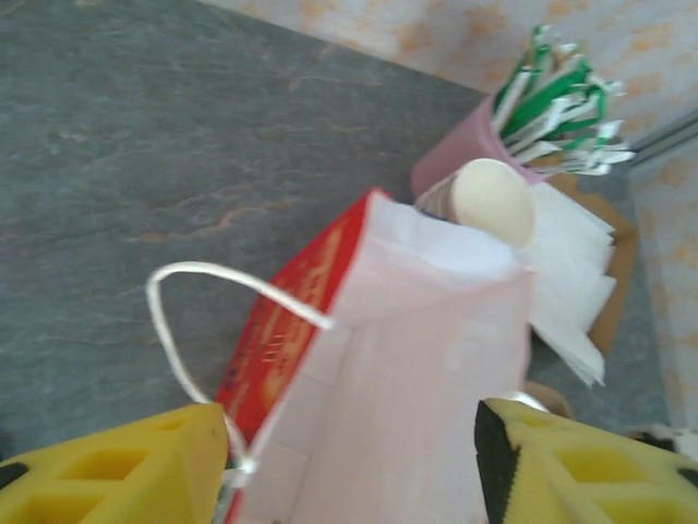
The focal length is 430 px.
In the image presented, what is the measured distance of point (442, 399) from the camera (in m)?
0.272

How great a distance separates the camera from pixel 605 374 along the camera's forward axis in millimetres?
595

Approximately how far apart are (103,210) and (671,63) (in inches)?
29.72

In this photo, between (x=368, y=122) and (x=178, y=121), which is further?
(x=368, y=122)

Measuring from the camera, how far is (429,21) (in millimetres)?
557

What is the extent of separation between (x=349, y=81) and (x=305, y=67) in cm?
6.0

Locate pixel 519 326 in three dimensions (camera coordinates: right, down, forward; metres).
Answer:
(0.097, 0.035, 0.235)

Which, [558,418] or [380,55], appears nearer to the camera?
[558,418]

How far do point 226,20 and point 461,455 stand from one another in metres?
0.544

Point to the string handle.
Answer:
(160, 317)

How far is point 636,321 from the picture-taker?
0.643 m

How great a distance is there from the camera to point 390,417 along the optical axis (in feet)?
1.043

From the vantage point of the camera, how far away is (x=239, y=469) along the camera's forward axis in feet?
0.553

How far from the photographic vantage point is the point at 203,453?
0.269ft

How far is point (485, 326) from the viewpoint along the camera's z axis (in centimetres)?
26.1

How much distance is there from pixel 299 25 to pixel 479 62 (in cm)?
26.2

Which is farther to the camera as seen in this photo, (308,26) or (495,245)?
(308,26)

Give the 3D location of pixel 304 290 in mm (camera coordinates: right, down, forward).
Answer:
(-22, 16, 243)
